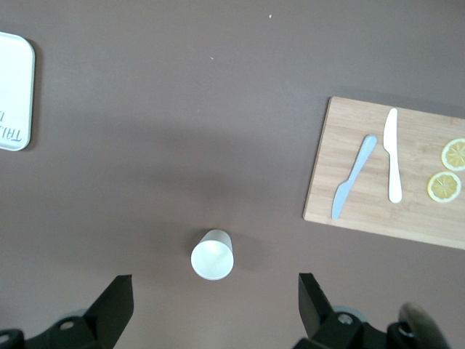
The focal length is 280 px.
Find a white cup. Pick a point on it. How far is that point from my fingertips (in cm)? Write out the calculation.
Where the fingertips would meet: at (215, 278), depth: about 16.4 cm
White cup: at (212, 258), depth: about 51.4 cm
Forward = object depth - fingertip depth = 51.4 - 16.4 = 35.0 cm
Right of the fingertips: about -2.9 cm
Down from the fingertips: about 9.2 cm
Straight-line distance = sqrt(forward^2 + right^2 + down^2) = sqrt(35.0^2 + (-2.9)^2 + 9.2^2) = 36.3 cm
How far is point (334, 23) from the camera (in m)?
0.496
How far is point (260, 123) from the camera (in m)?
0.535
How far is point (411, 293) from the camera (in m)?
0.577
